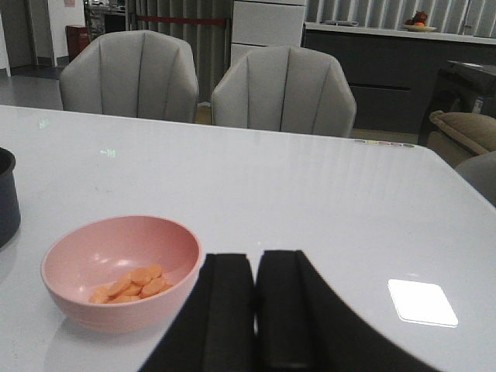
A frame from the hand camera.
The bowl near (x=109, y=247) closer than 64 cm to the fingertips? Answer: Yep.
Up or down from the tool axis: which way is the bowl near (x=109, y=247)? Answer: Down.
